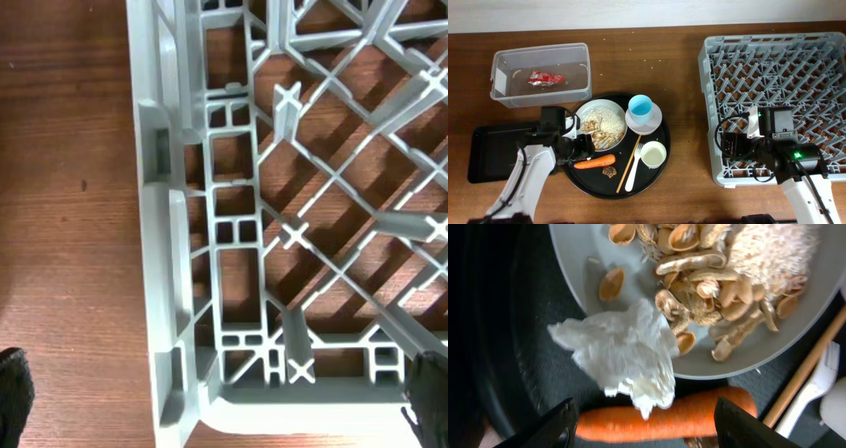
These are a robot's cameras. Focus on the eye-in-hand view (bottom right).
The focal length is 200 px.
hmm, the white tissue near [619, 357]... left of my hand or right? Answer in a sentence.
To line up with the white tissue near [619, 357], the gripper must shift left.
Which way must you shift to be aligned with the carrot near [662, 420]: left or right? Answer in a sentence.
In the photo, the carrot near [662, 420] is found to the right of the gripper.
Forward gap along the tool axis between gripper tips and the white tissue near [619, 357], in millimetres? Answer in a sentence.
The white tissue near [619, 357] lies ahead of the gripper tips, along the gripper axis, by 9 millimetres.
